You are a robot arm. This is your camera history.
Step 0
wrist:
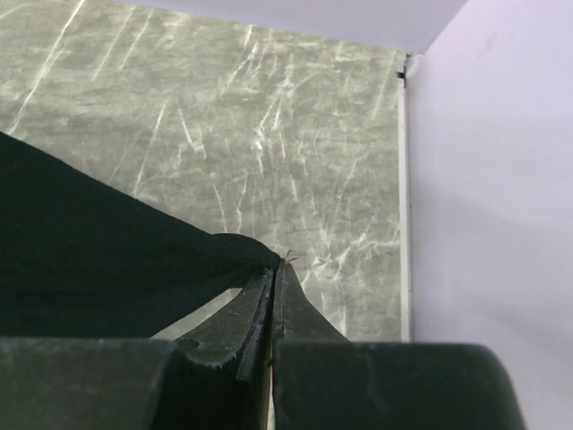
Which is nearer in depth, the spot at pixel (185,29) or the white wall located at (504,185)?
the white wall located at (504,185)

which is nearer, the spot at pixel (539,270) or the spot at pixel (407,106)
the spot at pixel (539,270)

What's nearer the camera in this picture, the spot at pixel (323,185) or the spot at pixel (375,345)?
the spot at pixel (375,345)

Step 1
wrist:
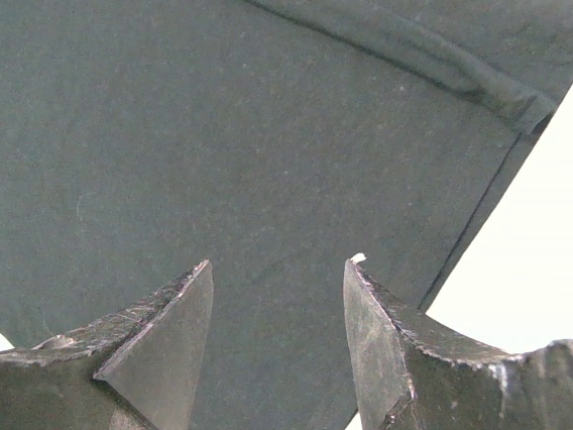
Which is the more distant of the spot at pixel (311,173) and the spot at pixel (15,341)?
the spot at pixel (15,341)

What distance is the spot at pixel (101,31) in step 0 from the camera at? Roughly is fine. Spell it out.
three hundred eighty-three millimetres

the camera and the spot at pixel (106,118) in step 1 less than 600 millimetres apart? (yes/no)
yes

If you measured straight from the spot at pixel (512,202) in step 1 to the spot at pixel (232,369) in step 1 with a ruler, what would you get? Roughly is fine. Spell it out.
two hundred thirteen millimetres

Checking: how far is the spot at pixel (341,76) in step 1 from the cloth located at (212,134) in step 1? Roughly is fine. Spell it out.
one hundred two millimetres

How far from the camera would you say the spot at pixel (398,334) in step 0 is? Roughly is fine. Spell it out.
three hundred seventy-five millimetres

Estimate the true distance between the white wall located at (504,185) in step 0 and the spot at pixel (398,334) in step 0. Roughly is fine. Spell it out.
one hundred sixty-six millimetres

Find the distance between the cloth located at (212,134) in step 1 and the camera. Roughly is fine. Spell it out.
two hundred ninety-five millimetres

